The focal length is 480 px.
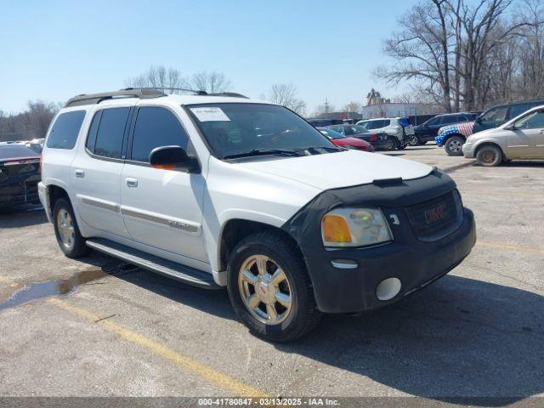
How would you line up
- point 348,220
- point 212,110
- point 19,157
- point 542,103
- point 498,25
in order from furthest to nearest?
point 498,25 → point 542,103 → point 19,157 → point 212,110 → point 348,220

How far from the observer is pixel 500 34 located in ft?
163

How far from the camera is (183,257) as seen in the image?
4227mm

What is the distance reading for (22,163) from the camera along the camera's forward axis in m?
9.46

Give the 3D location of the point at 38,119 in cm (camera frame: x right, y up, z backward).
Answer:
(-2950, 1069, -6022)

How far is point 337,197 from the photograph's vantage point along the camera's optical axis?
3.14 meters

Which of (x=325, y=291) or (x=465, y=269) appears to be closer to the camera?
(x=325, y=291)

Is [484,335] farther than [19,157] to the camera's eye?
No

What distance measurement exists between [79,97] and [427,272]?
15.7ft

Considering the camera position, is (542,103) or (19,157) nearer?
(19,157)

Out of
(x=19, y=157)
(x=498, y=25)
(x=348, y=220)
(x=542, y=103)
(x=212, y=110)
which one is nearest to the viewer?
(x=348, y=220)

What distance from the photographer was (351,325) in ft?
12.6

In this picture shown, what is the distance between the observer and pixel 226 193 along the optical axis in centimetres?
365

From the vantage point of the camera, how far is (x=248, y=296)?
3.68 meters

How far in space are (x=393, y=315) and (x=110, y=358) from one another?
2248 millimetres

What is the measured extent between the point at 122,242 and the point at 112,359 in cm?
174

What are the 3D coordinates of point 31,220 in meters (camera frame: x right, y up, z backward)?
(-4.65, -0.32, -9.22)

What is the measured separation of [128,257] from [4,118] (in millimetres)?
62526

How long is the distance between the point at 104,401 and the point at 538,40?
58657 mm

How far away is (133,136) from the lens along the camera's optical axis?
4.69 m

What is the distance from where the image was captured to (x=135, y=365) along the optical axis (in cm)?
339

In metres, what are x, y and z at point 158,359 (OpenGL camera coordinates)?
(-0.83, -1.13, -3.47)

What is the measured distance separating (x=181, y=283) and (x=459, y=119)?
23.6 metres
